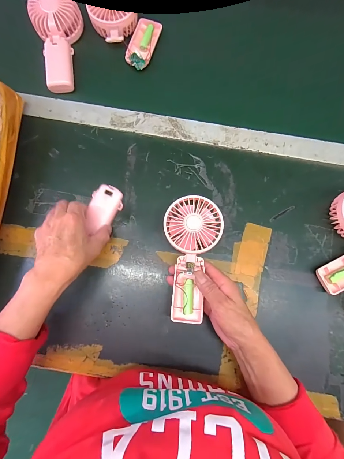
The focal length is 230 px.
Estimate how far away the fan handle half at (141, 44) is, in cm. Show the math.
Edges: (152, 20), (133, 66)
True span ≈ 9.2 cm
Span in the image = √((152 − 133)² + (66 − 20)²) = 50 px
Distance from the camera = focal length × true span / span in the image = 230 × 9.2 / 50 = 42.3 cm
